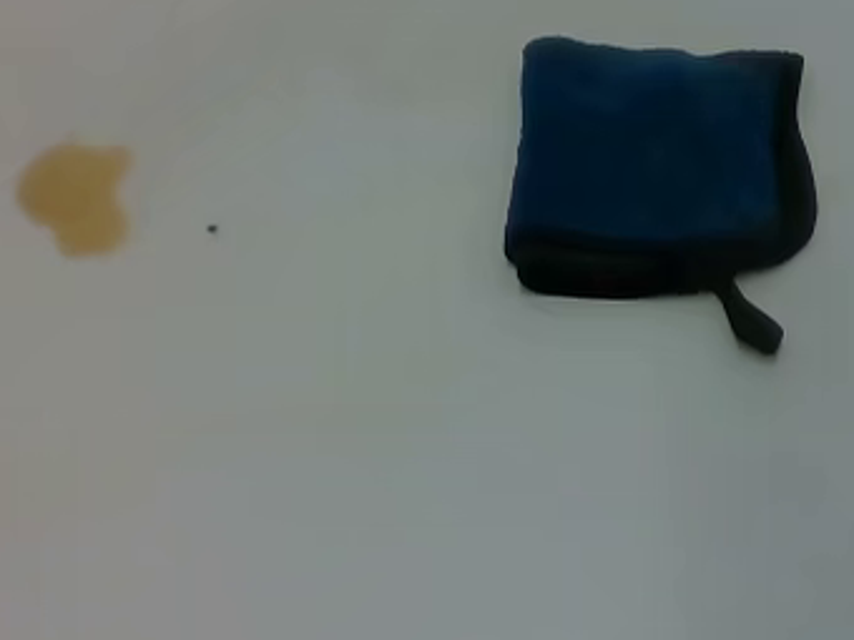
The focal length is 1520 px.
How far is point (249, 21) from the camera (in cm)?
64.8
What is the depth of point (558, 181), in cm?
58.0
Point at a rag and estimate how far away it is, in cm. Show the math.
Location: (651, 159)
Edge pixels: (513, 176), (817, 208)
Apparent size = sqrt((817 - 513)^2 + (208 - 176)^2) = 306 px
True size: about 11.8 cm
Distance from the camera = focal length * true size / apparent size = 1520 * 11.8 / 306 = 58.6 cm
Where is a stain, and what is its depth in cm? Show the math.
Location: (76, 197)
Edge pixels: (18, 198), (124, 202)
Apparent size = sqrt((124 - 18)^2 + (202 - 198)^2) = 106 px
True size: about 4.1 cm
Distance from the camera = focal length * true size / apparent size = 1520 * 4.1 / 106 = 58.8 cm
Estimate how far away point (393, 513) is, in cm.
52.3
